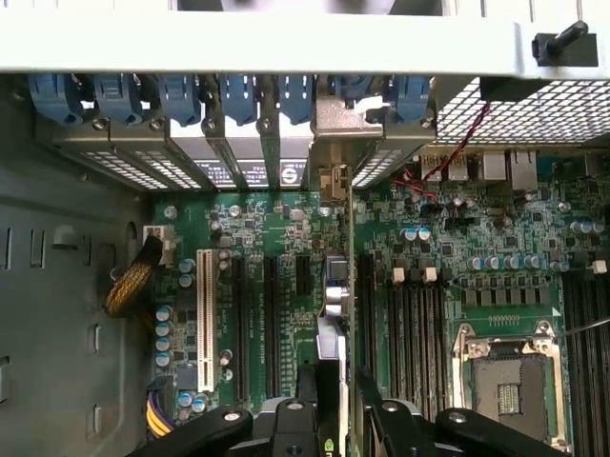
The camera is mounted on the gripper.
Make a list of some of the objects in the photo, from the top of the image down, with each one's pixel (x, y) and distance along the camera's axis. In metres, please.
blue plastic clip: [354, 88]; 0.133 m
blue plastic clip: [295, 91]; 0.126 m
blue plastic clip: [410, 94]; 0.129 m
blue plastic clip: [117, 95]; 0.122 m
blue plastic clip: [54, 96]; 0.121 m
blue plastic clip: [179, 100]; 0.125 m
blue plastic clip: [238, 101]; 0.127 m
red wire: [416, 186]; 0.236 m
braided cable bundle: [121, 298]; 0.171 m
yellow and purple wire: [157, 422]; 0.200 m

